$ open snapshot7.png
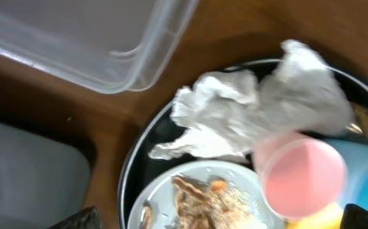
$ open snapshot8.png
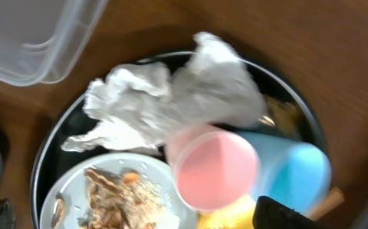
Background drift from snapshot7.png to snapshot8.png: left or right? Left
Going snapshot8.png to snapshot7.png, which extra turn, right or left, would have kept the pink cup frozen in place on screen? Right
